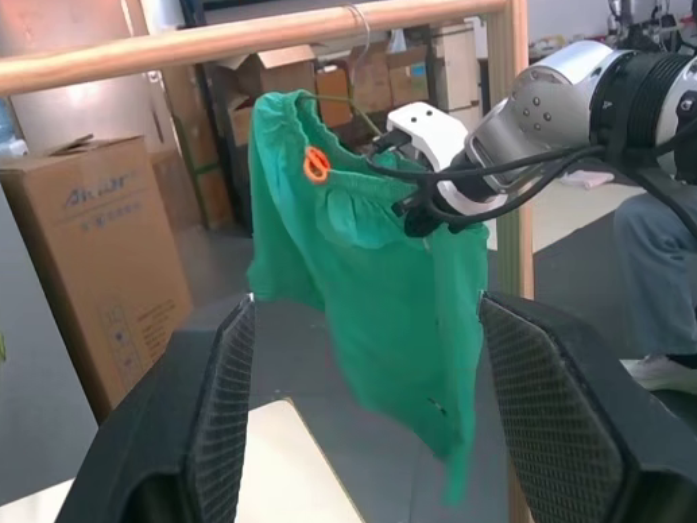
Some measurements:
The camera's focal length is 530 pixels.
Please identify which of the surface at (x=557, y=461) and the wooden rail seen at (x=190, y=51) is nearest the camera.
Answer:
The surface at (x=557, y=461)
Please identify which of the surface at (x=605, y=437) and the surface at (x=343, y=294) is nearest the camera.
Answer:
The surface at (x=605, y=437)
Please identify which of the surface at (x=39, y=74) and the surface at (x=517, y=312) is nearest the camera.
Answer:
The surface at (x=517, y=312)
Please identify which of the surface at (x=539, y=181) and the surface at (x=668, y=93) is nearest the camera.
Answer:
The surface at (x=668, y=93)
Could you work out the distance between the wooden rail seen at (x=190, y=51) and the surface at (x=39, y=74)? Give it in m.
Answer:
Approximately 0.113 meters
